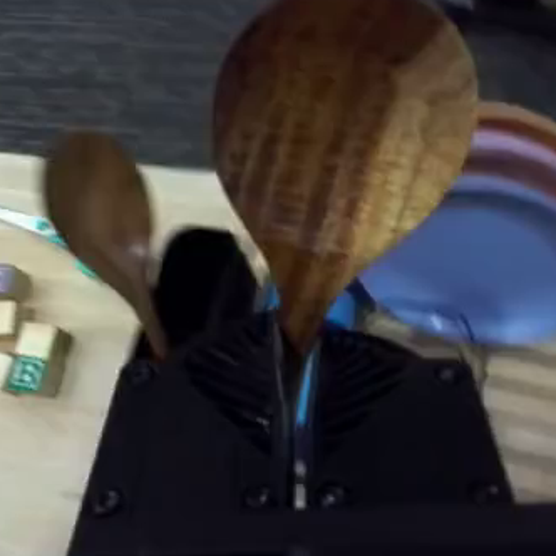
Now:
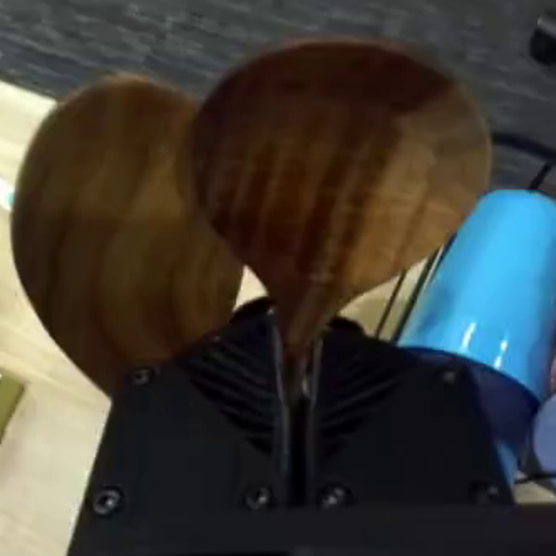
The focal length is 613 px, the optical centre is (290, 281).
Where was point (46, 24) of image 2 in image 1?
[30, 104]
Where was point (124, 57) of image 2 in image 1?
[102, 115]
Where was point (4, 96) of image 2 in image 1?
[17, 163]
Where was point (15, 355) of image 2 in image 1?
[64, 319]
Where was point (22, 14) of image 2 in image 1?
[7, 100]
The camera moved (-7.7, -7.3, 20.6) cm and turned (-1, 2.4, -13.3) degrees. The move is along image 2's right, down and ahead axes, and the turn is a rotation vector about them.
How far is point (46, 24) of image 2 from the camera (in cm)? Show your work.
Match in image 1: (30, 104)
Lens distortion: small
Without the rotation = (30, 104) rotated by (1, -2.4, 13.3) degrees = (48, 30)
Disparity in y = 30 - 24 = 6 px, too small to triangulate
Depth by eye ≈ 158.1 cm
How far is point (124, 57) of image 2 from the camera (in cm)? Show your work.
Match in image 1: (102, 115)
Lens distortion: small
Without the rotation = (102, 115) rotated by (1, -2.4, 13.3) degrees = (118, 59)
Disparity in x = 118 - 124 = -6 px, too small to triangulate
Depth by eye ≈ 155.0 cm
